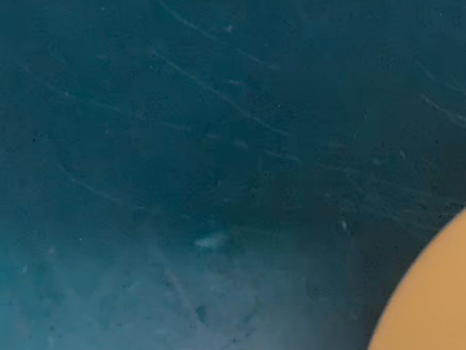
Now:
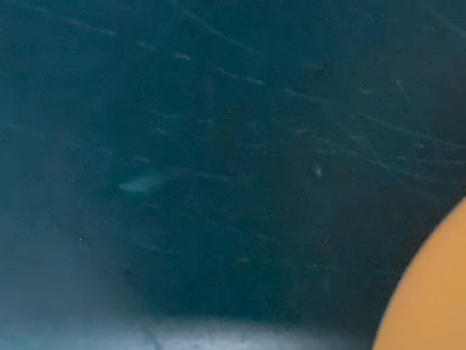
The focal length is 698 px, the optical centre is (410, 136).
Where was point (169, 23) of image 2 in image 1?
[230, 119]
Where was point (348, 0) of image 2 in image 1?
[360, 94]
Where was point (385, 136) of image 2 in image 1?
[394, 196]
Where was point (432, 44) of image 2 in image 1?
[426, 123]
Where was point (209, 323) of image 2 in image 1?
out of view
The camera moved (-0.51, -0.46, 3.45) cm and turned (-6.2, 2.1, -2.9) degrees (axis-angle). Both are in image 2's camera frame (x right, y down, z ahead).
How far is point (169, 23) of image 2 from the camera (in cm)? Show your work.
Same point in image 1: (230, 119)
Lens distortion: small, but non-square pixels can throw off triangulation
Estimated depth ≈ 10.3 cm
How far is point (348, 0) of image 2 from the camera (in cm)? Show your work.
Same point in image 1: (360, 94)
Lens distortion: small, but non-square pixels can throw off triangulation
Estimated depth ≈ 10.8 cm
